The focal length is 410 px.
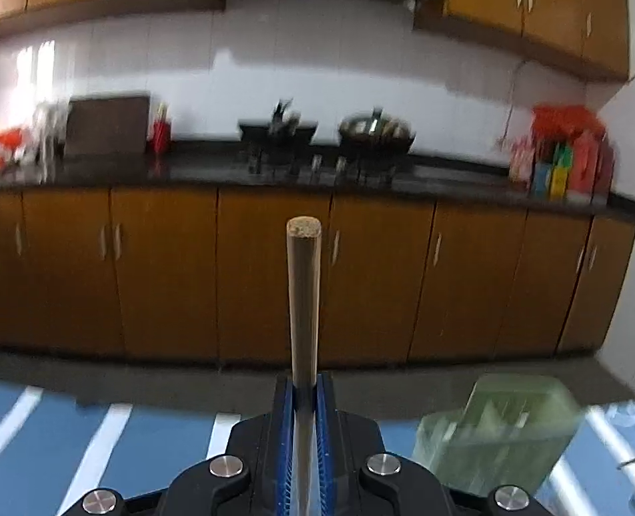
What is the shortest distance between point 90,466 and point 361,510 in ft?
1.31

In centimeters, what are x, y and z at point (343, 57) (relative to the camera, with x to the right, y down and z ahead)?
(12.2, -92.1, 173.9)

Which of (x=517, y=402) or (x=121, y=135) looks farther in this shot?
(x=121, y=135)

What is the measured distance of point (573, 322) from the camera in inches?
66.39

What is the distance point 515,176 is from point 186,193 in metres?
1.60

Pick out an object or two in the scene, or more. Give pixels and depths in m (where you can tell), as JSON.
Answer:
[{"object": "pale green utensil holder", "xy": [495, 436], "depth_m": 0.258}, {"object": "blue striped tablecloth", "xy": [40, 482], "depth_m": 0.297}, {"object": "wooden chopstick", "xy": [303, 309]}]

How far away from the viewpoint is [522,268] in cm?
155.4

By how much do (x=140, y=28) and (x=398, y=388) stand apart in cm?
194.0

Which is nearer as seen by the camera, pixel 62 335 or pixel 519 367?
pixel 62 335

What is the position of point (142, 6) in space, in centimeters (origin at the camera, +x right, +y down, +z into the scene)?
(-73.4, -109.3, 141.5)

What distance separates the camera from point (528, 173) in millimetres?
1901

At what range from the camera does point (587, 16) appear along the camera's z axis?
1415 mm

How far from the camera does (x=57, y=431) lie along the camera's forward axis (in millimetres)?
370

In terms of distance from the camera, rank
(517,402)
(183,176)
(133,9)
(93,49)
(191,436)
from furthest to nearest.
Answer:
(93,49) > (133,9) > (183,176) > (191,436) > (517,402)

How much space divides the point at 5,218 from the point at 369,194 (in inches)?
53.18

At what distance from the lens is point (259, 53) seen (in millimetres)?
1689

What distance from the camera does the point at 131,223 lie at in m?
1.30

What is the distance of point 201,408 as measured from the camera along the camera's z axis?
4.335 ft
